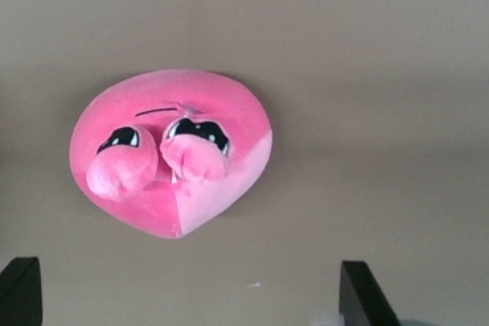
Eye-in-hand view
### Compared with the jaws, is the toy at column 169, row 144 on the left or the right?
left

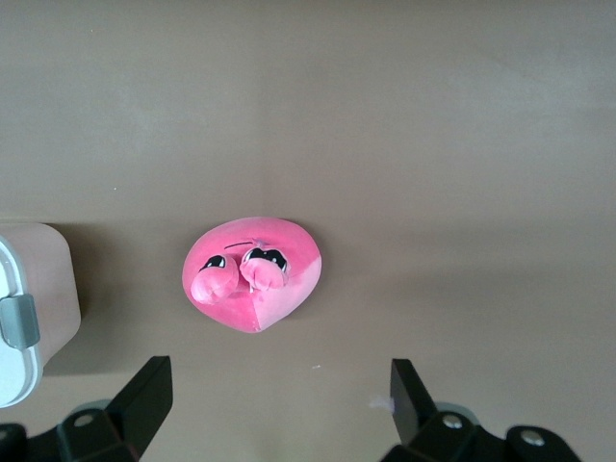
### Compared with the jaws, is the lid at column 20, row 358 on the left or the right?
left

